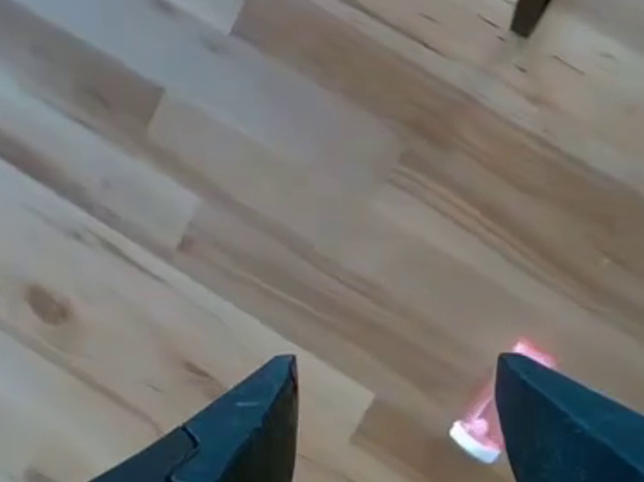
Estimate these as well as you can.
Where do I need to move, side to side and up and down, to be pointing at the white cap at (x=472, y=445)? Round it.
5 centimeters right; 13 centimeters down.
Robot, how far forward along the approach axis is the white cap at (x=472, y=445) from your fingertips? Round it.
15 centimeters.
